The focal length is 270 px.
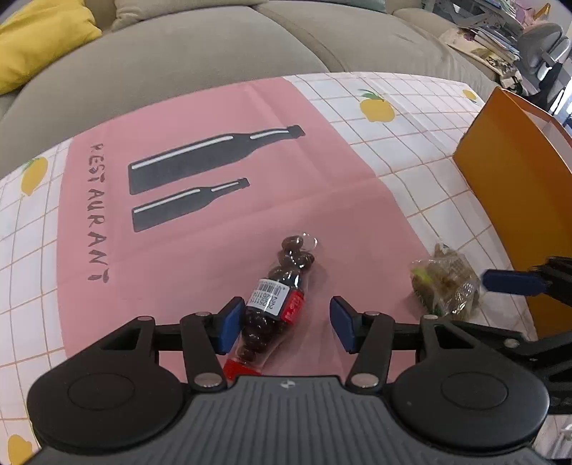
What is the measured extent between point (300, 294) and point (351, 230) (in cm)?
8.1

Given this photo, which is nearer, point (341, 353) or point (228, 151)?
point (341, 353)

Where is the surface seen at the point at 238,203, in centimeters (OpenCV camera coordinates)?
(-3.9, -2.8, 20.6)

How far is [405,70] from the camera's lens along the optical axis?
16.47 inches

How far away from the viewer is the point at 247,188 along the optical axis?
0.703ft

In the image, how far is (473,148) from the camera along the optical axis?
23.6 cm

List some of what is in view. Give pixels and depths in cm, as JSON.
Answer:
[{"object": "pink placemat", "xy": [200, 250], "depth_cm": 18.3}, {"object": "checked tablecloth", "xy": [411, 150], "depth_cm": 26.8}, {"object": "grey sofa", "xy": [179, 64], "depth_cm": 32.1}]

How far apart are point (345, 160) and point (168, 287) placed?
19.0 centimetres

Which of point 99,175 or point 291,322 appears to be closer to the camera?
point 291,322

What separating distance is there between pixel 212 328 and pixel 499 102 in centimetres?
31.3

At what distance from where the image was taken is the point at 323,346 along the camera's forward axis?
16.0 centimetres

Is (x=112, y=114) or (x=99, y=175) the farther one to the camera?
(x=112, y=114)

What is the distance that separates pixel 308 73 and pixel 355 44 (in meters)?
0.203

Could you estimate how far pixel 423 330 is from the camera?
0.082 m

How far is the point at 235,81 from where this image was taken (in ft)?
1.027

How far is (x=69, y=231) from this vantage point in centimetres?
17.5

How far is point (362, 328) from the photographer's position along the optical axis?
4.01 inches

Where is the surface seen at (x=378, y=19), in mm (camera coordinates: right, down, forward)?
(277, -681, 581)
